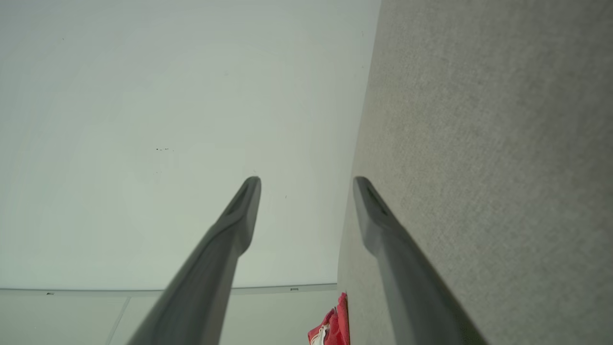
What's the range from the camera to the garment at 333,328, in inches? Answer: 21.3 in
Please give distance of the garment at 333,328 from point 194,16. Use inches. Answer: 29.7 in
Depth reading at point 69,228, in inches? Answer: 31.0 in
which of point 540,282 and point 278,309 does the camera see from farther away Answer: Point 278,309
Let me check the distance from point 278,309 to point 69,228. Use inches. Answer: 34.6 in
